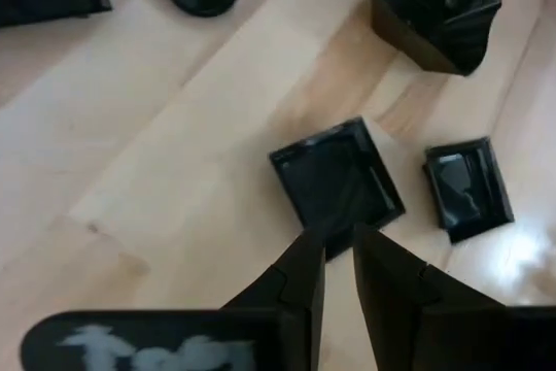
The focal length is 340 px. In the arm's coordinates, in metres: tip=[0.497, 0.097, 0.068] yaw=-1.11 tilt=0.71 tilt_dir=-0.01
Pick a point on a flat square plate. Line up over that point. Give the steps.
Flat square plate: pixel (337, 186)
Going straight down, the gripper lands at: (282, 254)
Error right in the picture ≈ 0.027 m
Error up in the picture ≈ 0.037 m
Picture right, in the arm's axes = (cos(yaw), sin(yaw)) = (cos(-1.11), sin(-1.11)) = (0.445, -0.896)
Picture up, in the arm's axes = (-sin(yaw), cos(yaw)) = (0.896, 0.445)
Move = error right * picture right + error up * picture up = 0.027 * (0.445, -0.896) + 0.037 * (0.896, 0.445) = (0.045, -0.008) m
Target = tip + move = (0.497, 0.097) + (0.045, -0.008) = (0.542, 0.089) m
Distance to move = sqrt(0.045^2 + (-0.008)^2) = 0.046 m
Already lined up (within 0.02 m)? 0.046 >= 0.02, so no
